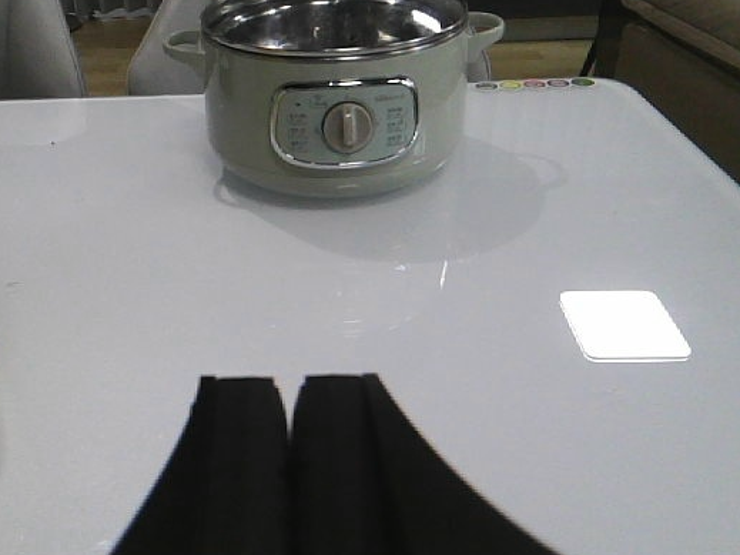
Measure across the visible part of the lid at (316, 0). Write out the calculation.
True size ≈ 22.3 cm
Edge pixels: (220, 0), (462, 0)
Size in pixels = 462 - 220 = 242 px
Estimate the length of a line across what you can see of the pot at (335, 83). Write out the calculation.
True size ≈ 25.4 cm
Edge pixels: (202, 15), (459, 138)
Size in pixels = sqrt((459 - 202)^2 + (138 - 15)^2) = 285 px
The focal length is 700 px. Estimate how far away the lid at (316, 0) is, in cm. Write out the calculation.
Distance from the camera = focal length * true size / size in pixels = 700 * 22.3 / 242 = 64.5 cm
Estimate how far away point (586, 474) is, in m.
0.368
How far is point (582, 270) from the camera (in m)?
0.520
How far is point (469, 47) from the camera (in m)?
0.608
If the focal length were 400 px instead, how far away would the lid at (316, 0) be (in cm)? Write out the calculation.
Distance from the camera = focal length * true size / size in pixels = 400 * 22.3 / 242 = 36.9 cm
